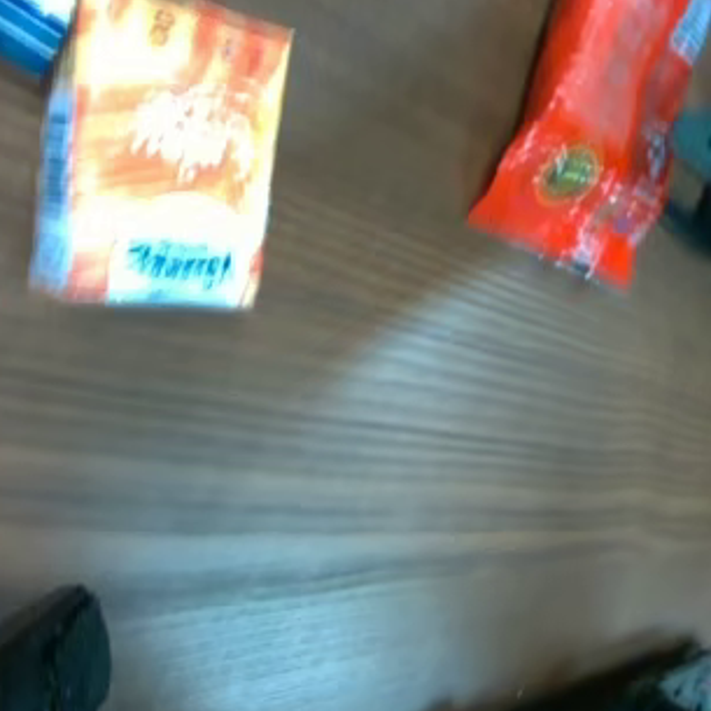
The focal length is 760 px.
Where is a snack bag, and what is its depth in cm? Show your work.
Location: (166, 94)
Edge pixels: (48, 126), (274, 156)
Span in pixels = √((274 − 48)² + (156 − 126)²) = 228 px
True span ≈ 5.3 cm
Distance = focal length × true span ÷ span in pixels = 760 × 5.3 ÷ 228 = 17.7 cm
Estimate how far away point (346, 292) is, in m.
0.268
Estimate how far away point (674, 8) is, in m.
0.318
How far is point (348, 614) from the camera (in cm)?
30.6
